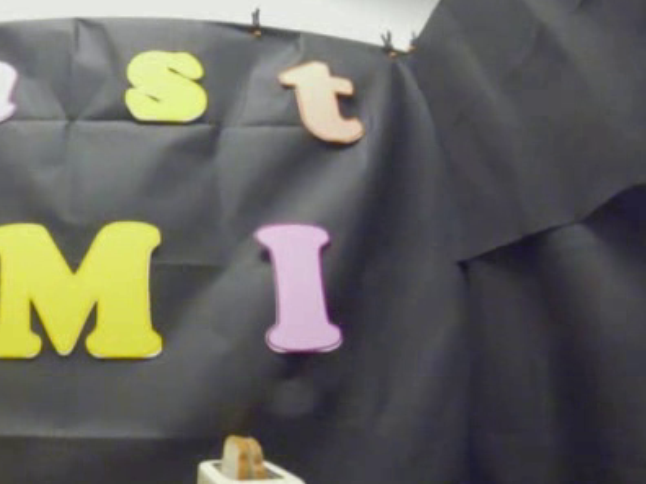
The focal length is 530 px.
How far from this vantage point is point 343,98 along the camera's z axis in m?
1.370

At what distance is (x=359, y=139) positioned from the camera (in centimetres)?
132.3

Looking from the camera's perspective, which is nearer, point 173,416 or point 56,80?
point 173,416

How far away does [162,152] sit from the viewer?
3.628 ft

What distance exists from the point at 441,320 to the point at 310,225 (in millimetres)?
380

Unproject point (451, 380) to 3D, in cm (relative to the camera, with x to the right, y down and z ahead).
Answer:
(31.0, 32.8, 115.1)

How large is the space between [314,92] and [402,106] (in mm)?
252

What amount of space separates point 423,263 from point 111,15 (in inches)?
41.65

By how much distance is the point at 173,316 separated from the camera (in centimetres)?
97.9

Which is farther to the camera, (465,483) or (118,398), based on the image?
(465,483)

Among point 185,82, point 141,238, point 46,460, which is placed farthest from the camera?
point 185,82

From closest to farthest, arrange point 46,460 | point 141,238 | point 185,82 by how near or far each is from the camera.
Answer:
point 46,460 → point 141,238 → point 185,82

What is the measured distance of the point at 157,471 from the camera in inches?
33.51

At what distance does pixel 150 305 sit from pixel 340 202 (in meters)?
0.506

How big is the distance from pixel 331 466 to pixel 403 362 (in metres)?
0.300

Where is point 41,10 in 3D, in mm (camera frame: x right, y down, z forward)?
(-640, -787, 1177)

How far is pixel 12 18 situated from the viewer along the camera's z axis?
113.4cm

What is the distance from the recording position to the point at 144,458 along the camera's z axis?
0.851 metres

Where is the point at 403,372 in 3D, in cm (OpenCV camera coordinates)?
(18.8, 30.7, 112.4)

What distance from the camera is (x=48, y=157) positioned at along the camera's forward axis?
1005 mm

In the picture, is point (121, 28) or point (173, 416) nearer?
point (173, 416)

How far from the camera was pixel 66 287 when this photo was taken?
36.09 inches

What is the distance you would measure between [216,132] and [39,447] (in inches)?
34.17
